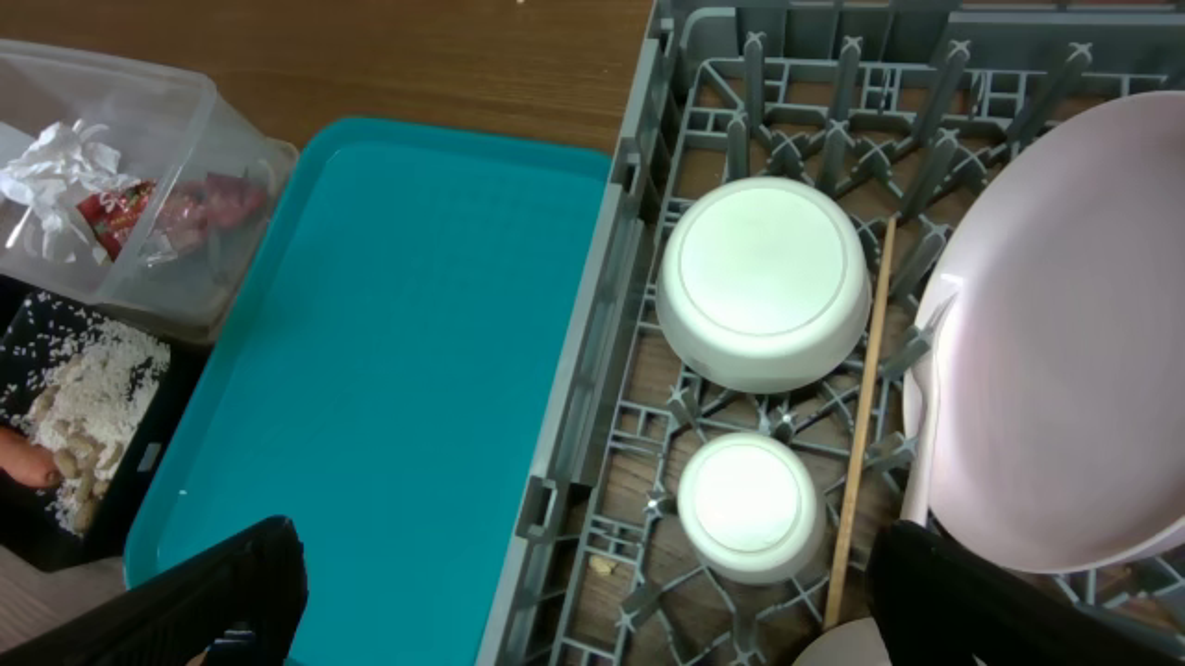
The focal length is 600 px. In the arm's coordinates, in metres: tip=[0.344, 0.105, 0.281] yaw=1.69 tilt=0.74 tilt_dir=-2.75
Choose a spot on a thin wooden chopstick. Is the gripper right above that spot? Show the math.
Thin wooden chopstick: pixel (891, 228)
Spot straight below the gripper: (683, 523)
Error right in the image: about 0.123 m
Error up in the image: about 0.172 m
Image right, in the arm's axes = (cos(yaw), sin(yaw)) = (cos(1.69), sin(1.69)) = (-0.119, 0.993)
Image up, in the arm's axes = (-sin(yaw), cos(yaw)) = (-0.993, -0.119)
Move = error right * image right + error up * image up = 0.123 * (-0.119, 0.993) + 0.172 * (-0.993, -0.119) = (-0.185, 0.102) m
Target = tip + move = (0.344, 0.105) + (-0.185, 0.102) = (0.159, 0.207) m
Length of the move = sqrt((-0.185)^2 + 0.102^2) = 0.211 m
Lined up (within 0.02 m)? 0.211 >= 0.02, so no
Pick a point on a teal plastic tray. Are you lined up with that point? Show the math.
Teal plastic tray: pixel (360, 428)
Spot straight below the gripper: (683, 523)
Error right in the image: about -0.244 m
Error up in the image: about 0.059 m
Image right, in the arm's axes = (cos(yaw), sin(yaw)) = (cos(1.69), sin(1.69)) = (-0.119, 0.993)
Image up, in the arm's axes = (-sin(yaw), cos(yaw)) = (-0.993, -0.119)
Move = error right * image right + error up * image up = -0.244 * (-0.119, 0.993) + 0.059 * (-0.993, -0.119) = (-0.030, -0.249) m
Target = tip + move = (0.344, 0.105) + (-0.030, -0.249) = (0.314, -0.144) m
Length of the move = sqrt((-0.030)^2 + (-0.249)^2) = 0.251 m
Lined up (within 0.02 m)? 0.251 >= 0.02, so no
